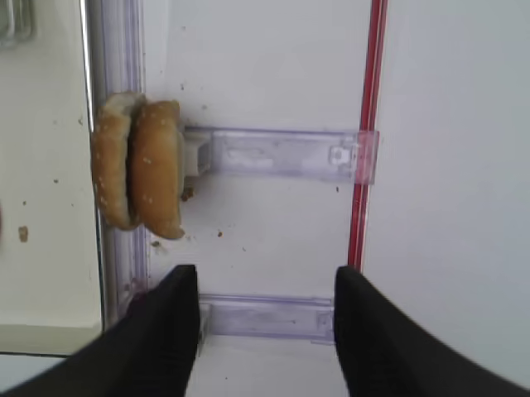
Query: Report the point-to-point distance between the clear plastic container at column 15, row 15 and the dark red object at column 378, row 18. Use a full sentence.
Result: The vector from the clear plastic container at column 15, row 15 to the dark red object at column 378, row 18 has a length of 230 mm.
